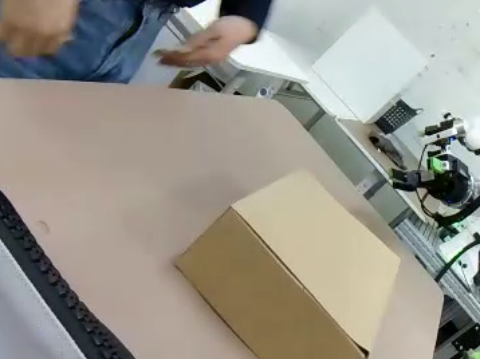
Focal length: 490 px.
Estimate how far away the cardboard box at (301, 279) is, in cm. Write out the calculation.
Actual span ≈ 17.7 cm
Edges: (231, 206), (369, 350)
Span in the image = √((369 − 231)² + (350 − 206)²) = 199 px
Distance from the camera = focal length × actual span ÷ span in the image = 490 × 17.7 ÷ 199 = 43.6 cm
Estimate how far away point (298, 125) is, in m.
1.073
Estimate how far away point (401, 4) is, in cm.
305.5
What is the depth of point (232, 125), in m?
0.786
